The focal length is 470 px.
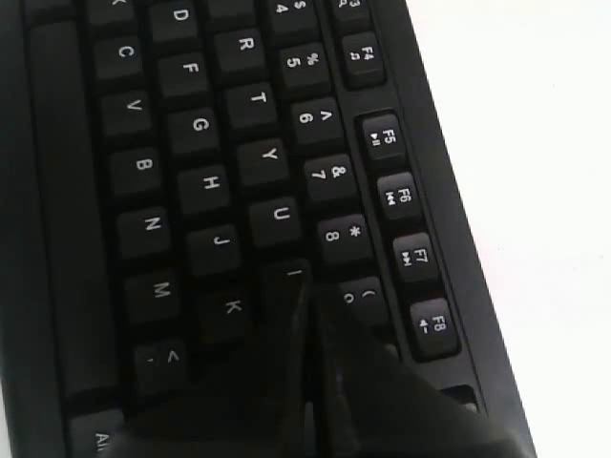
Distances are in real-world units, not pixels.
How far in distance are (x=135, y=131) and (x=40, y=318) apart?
0.199ft

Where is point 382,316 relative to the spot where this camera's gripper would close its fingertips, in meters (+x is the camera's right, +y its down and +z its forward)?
(0.020, -0.003, 0.014)

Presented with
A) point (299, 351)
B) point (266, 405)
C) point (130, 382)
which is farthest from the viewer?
point (130, 382)

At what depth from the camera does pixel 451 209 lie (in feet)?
0.472

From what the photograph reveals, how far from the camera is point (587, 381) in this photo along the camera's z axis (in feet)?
0.502

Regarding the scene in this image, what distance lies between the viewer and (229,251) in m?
0.137

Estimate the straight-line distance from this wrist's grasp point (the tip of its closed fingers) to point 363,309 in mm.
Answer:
21

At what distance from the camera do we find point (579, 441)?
14.9 centimetres

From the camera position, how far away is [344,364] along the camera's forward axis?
77mm

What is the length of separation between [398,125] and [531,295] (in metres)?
0.072

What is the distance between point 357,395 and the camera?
0.215 feet

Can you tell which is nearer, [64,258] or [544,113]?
[64,258]

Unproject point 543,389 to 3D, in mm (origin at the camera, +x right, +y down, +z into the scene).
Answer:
(76, 57, 151)

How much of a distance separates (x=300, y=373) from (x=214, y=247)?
69 millimetres

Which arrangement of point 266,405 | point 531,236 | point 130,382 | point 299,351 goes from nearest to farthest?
point 266,405, point 299,351, point 130,382, point 531,236

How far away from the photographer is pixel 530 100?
17.0cm

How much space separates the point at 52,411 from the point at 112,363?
2.1 centimetres

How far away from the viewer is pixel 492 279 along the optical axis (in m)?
0.156

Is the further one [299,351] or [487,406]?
[487,406]

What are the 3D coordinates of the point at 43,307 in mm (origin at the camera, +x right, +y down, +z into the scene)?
(-75, 28, 137)

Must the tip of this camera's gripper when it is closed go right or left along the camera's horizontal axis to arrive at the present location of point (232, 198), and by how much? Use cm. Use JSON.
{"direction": "left", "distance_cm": 2.3}

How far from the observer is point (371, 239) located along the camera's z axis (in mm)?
140

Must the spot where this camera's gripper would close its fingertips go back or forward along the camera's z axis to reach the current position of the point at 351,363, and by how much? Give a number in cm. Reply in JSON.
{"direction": "back", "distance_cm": 4.3}

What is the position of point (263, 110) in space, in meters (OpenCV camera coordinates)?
(-0.013, -0.031, 0.147)

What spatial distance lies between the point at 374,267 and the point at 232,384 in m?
0.076

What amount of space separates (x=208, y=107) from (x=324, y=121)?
0.036 meters

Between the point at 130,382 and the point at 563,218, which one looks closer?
the point at 130,382
